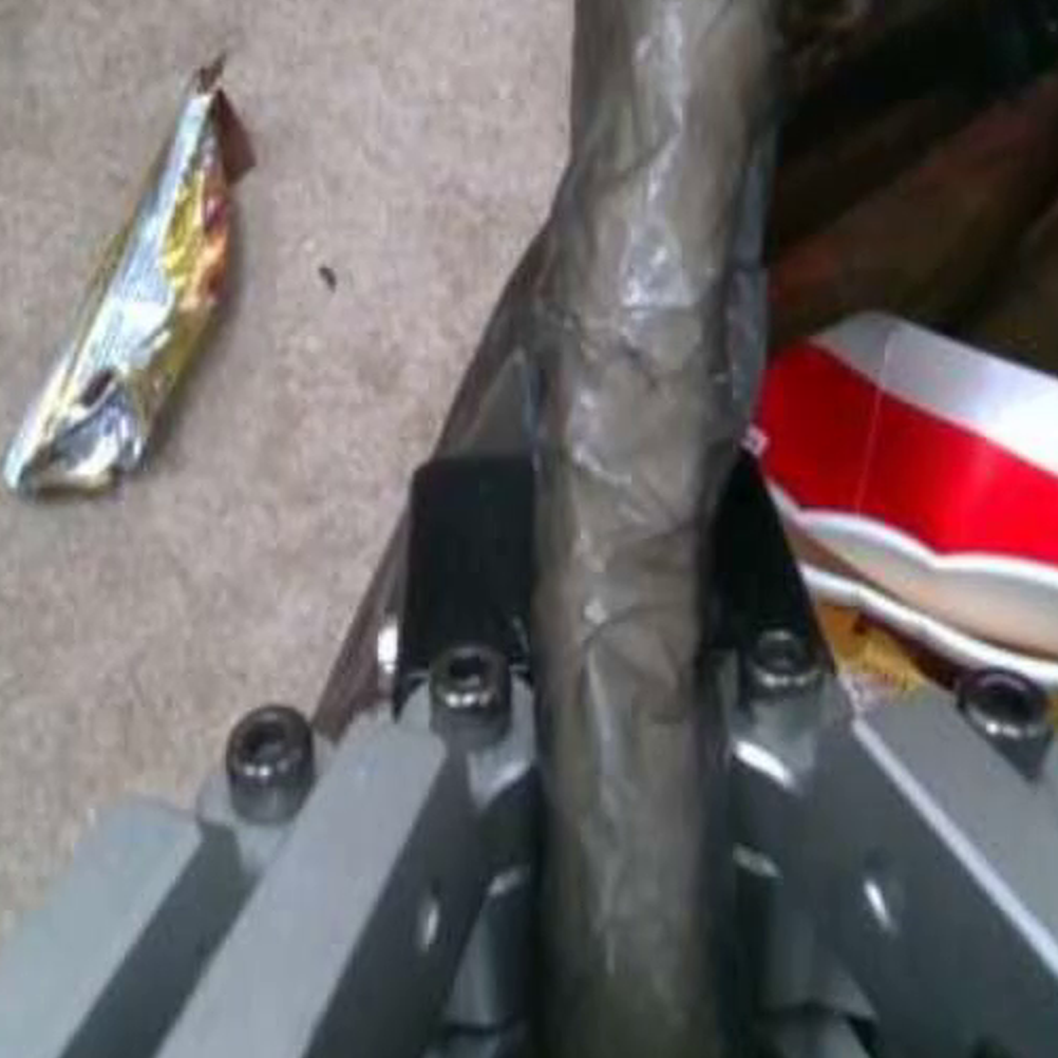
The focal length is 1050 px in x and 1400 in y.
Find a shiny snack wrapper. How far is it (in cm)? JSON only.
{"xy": [159, 284], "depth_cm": 48.0}
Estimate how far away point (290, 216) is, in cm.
54.9
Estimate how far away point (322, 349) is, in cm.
50.4
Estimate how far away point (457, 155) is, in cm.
58.1
